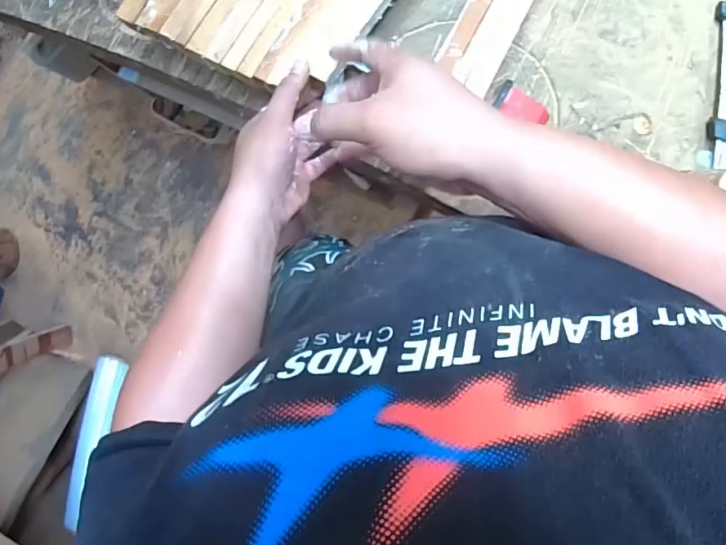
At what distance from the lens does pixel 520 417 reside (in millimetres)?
194

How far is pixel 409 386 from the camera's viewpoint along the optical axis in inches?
8.83

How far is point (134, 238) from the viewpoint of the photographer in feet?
4.448

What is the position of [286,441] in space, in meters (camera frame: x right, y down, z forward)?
(-0.032, 0.067, 0.193)

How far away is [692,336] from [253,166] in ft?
1.114

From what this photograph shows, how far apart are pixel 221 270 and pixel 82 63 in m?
0.920

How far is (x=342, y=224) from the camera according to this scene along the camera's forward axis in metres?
1.390

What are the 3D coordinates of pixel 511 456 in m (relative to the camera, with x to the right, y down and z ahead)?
(0.055, 0.069, 0.175)

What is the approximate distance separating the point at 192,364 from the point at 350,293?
141mm

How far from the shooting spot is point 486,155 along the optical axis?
0.899 ft

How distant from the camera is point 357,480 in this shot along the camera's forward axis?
0.173 m

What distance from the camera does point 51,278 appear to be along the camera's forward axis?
4.481 ft

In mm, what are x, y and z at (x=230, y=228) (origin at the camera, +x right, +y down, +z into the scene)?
(-107, -36, 396)

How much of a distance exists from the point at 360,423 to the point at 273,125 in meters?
0.287

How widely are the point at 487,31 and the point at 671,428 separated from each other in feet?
1.266

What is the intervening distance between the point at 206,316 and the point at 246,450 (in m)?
0.191

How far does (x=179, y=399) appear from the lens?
338mm

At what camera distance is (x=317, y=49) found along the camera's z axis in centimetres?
41.8
